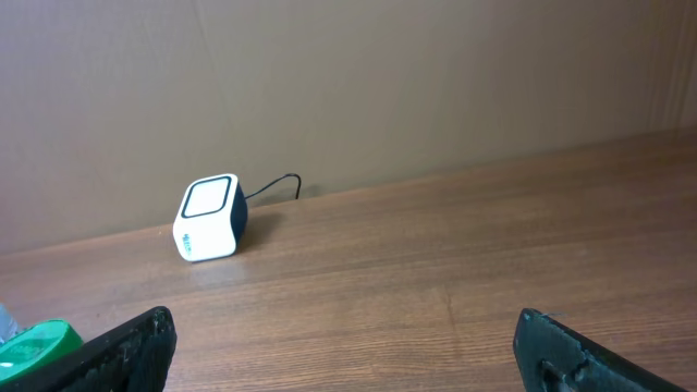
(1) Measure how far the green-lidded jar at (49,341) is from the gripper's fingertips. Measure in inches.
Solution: 12.8 inches
